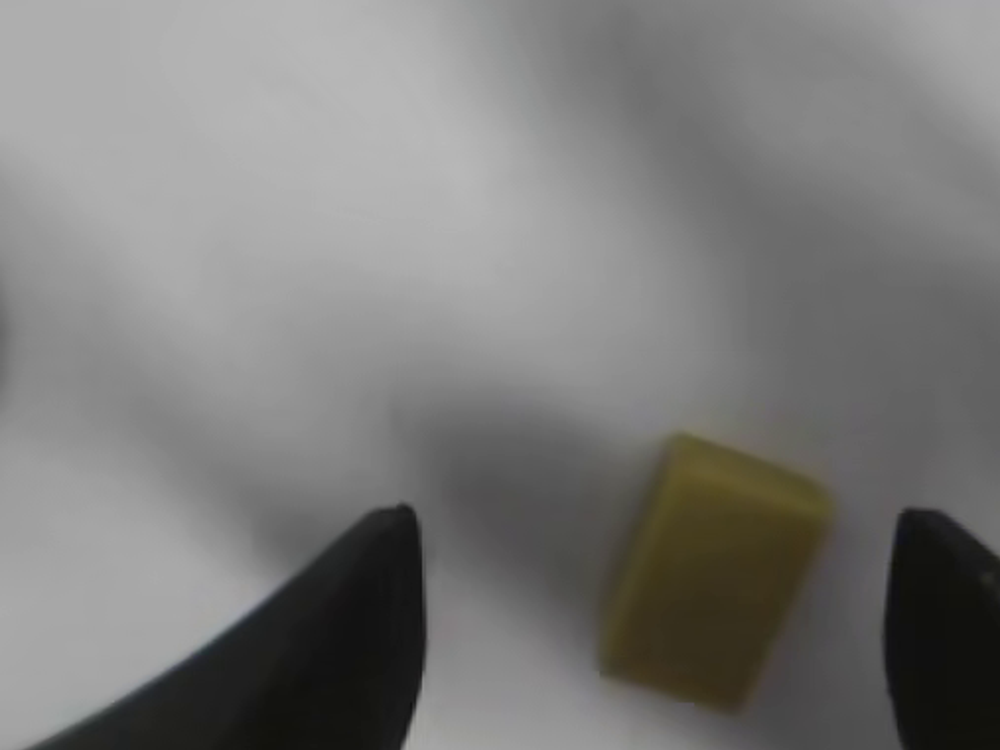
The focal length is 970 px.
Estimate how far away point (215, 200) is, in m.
0.124
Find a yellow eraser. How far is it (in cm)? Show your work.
Position in the image: (711, 565)
Edge pixels: (661, 691), (759, 458)
Apparent size = sqrt((759 - 661)^2 + (691 - 458)^2) = 253 px
Physical size: about 3.4 cm
Distance = focal length * physical size / apparent size = 970 * 3.4 / 253 = 13.0 cm
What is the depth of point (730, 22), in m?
0.119
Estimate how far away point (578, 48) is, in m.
0.119
